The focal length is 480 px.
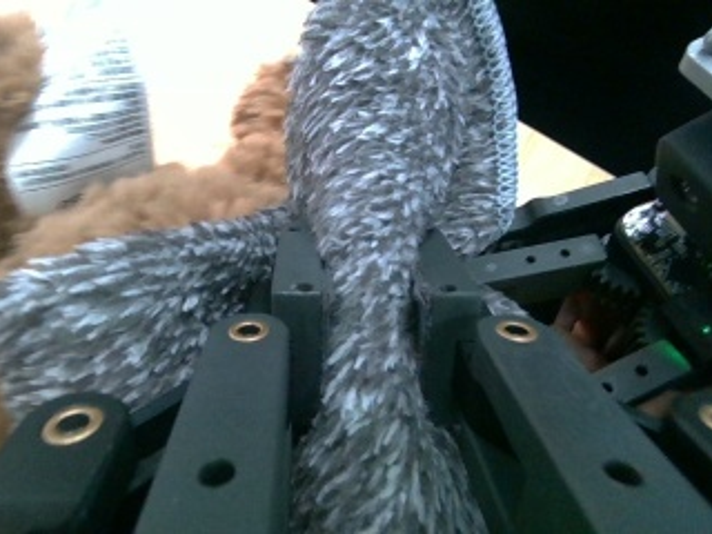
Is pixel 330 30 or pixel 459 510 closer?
pixel 459 510

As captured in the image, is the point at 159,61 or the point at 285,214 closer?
the point at 285,214

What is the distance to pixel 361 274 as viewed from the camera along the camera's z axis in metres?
0.09

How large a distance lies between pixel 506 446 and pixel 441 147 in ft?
0.21

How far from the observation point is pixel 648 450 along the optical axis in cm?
5.5

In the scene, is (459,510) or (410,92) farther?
(410,92)

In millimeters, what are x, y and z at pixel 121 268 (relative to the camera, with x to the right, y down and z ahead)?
(-44, 0, 89)

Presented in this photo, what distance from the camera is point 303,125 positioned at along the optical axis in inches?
4.11

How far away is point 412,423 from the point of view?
83mm

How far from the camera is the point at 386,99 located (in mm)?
101

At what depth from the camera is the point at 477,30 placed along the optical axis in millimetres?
127

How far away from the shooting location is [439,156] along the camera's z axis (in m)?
0.11

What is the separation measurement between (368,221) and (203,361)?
0.04 m

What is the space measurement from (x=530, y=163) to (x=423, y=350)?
12.35 inches

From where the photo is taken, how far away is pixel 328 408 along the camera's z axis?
8.3 centimetres

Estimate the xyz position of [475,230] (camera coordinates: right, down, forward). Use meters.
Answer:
(0.030, -0.009, 0.126)

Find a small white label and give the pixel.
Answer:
[81, 123]

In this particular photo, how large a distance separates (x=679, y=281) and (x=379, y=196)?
0.09 meters
